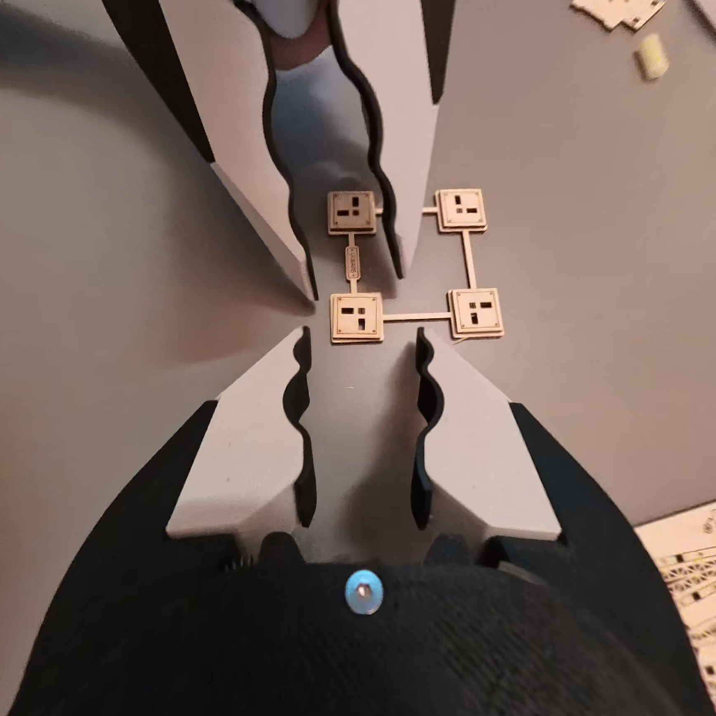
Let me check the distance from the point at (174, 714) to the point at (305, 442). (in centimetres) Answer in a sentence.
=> distance from the point at (174, 714) to the point at (305, 442) is roughly 4.6 centimeters
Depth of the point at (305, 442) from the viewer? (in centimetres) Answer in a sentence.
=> The point at (305, 442) has a depth from the camera of 7.9 centimeters.
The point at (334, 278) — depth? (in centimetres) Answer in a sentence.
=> Looking through the camera, the point at (334, 278) is about 17.2 centimeters away.
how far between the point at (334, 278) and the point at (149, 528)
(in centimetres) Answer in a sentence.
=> The Euclidean distance from the point at (334, 278) to the point at (149, 528) measures 13.4 centimeters.
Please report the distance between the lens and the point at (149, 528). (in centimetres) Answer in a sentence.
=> From the lens, the point at (149, 528) is about 6.2 centimeters away.
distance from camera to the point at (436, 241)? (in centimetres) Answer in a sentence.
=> The distance between the camera and the point at (436, 241) comes out to 17.8 centimeters.
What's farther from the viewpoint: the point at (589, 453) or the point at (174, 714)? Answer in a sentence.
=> Comparing the point at (174, 714) and the point at (589, 453), the more distant object is the point at (589, 453).
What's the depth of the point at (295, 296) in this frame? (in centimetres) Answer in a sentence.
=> As far as I can tell, the point at (295, 296) is 16.9 centimeters from the camera.
